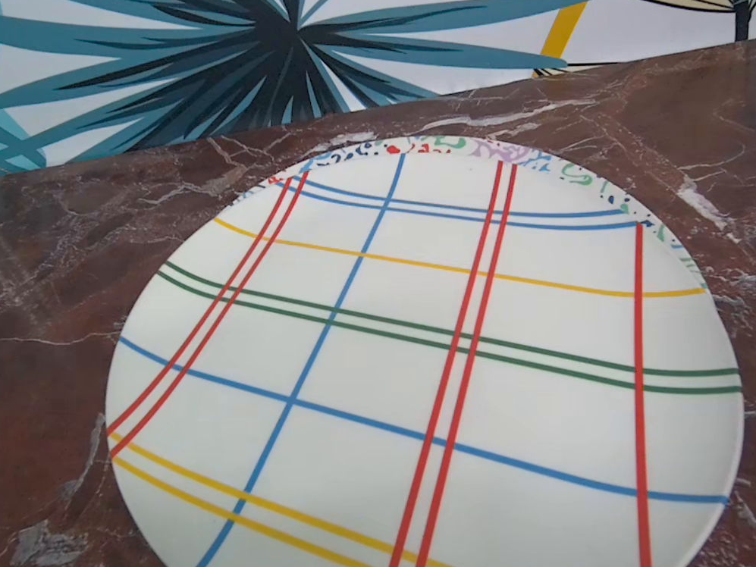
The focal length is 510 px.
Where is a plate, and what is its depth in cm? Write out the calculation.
Location: (376, 478)
Opposite edges: (161, 559), (690, 259)
Apparent span = sqrt((690 - 161)**2 + (559 - 259)**2) = 608 px
Real span ~ 24.0 cm
Distance = focal length * real span / apparent span = 510 * 24.0 / 608 = 20.1 cm
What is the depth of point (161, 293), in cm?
26.3
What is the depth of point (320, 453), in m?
0.196
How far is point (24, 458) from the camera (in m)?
0.232
